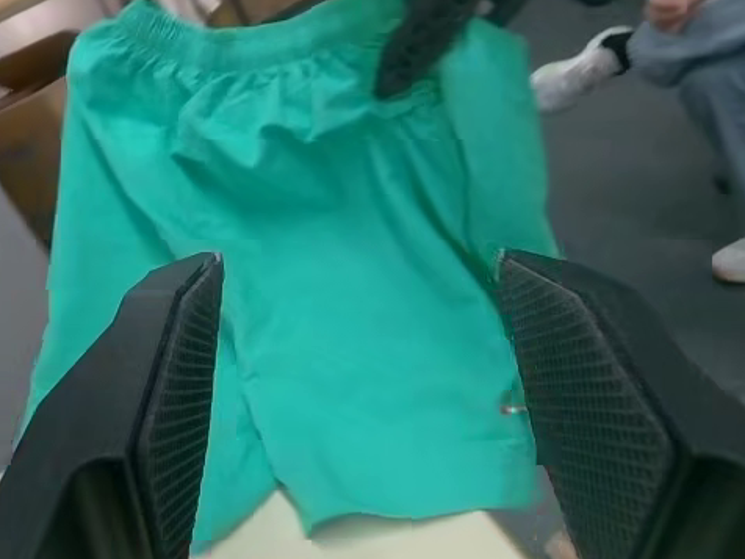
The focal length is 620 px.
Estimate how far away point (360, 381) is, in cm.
34.6
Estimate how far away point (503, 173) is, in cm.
31.7
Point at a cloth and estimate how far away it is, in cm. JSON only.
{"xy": [359, 213], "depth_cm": 36.8}
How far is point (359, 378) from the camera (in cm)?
34.7
